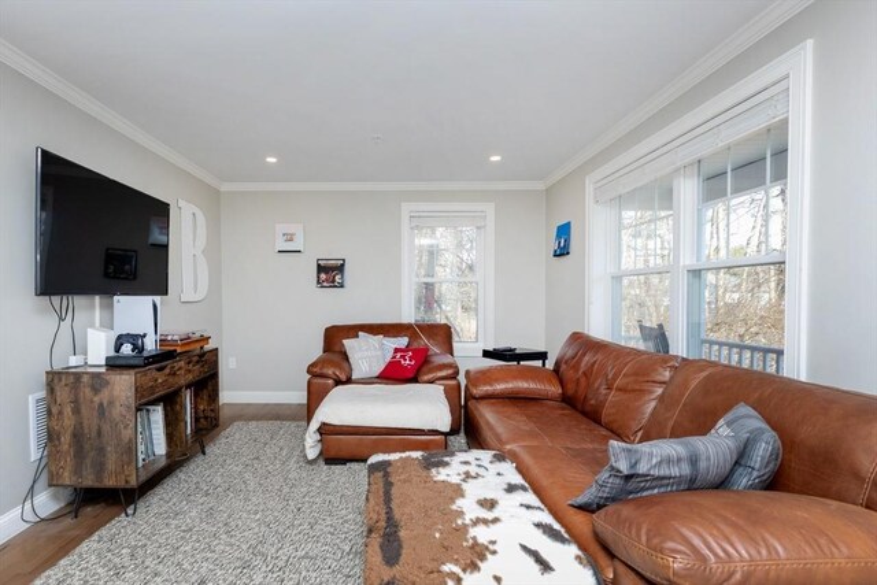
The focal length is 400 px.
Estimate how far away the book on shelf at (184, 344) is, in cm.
269.9
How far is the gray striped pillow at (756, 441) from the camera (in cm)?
110.5
